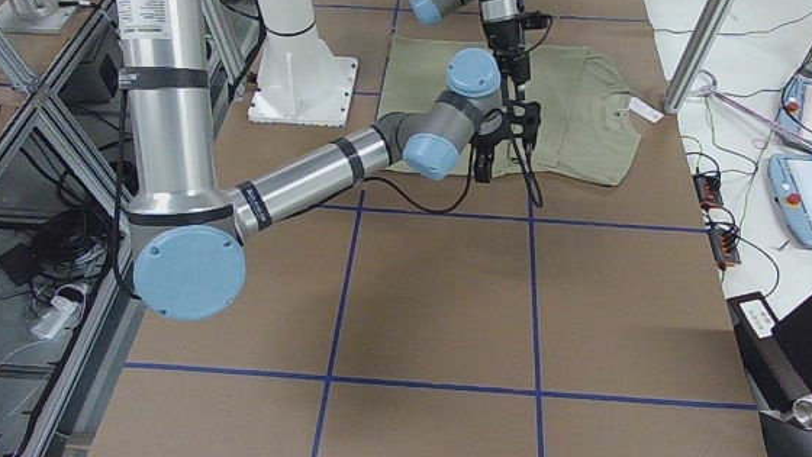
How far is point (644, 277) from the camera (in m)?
1.151
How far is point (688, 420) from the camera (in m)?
0.978
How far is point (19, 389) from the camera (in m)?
1.726
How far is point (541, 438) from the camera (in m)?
0.958
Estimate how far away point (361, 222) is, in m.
1.231
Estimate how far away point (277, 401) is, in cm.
99.8
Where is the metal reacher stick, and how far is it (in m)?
(795, 135), 1.501 m
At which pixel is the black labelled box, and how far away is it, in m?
(777, 388), 1.065 m
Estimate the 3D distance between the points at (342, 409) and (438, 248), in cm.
39.6
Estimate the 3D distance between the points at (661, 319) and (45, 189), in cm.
234.2
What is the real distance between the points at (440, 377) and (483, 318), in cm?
15.4
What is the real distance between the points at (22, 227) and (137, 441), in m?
1.600
